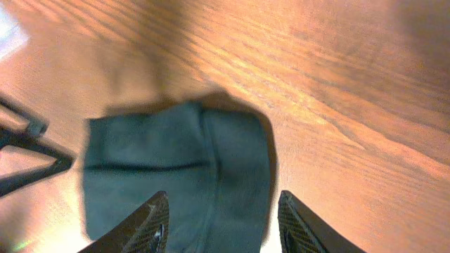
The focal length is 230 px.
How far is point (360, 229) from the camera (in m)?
0.244
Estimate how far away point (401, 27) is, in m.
0.240
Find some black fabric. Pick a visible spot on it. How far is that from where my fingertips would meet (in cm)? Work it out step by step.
Where the fingertips would meet: at (222, 209), depth ≈ 9.5 cm
Black fabric: at (186, 151), depth ≈ 27.5 cm
Forward = object depth − fingertip depth = 27.5 − 9.5 = 18.0 cm
Right of the fingertips ≈ -4.3 cm
Down from the fingertips ≈ -0.3 cm
Straight-line distance = √(forward² + right² + down²) = √(18.0² + (-4.3)² + (-0.3)²) = 18.5 cm
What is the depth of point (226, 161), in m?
0.270
